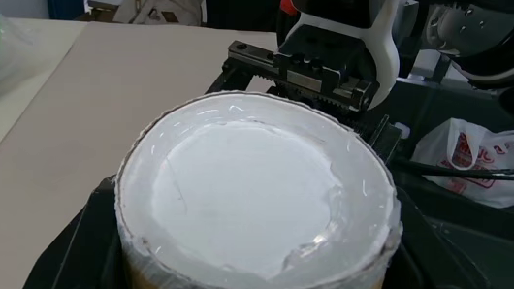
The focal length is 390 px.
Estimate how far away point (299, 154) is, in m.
0.074
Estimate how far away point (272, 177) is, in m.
0.070
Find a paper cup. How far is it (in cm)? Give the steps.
Location: (258, 210)
Edges: (122, 239), (400, 235)
Size in the image = √((400 - 122)² + (239 - 235)²) = 278 px
Actual size ≈ 4.5 cm
Distance = focal length × actual size / size in the image = 390 × 4.5 / 278 = 6.3 cm
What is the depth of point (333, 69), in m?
0.167
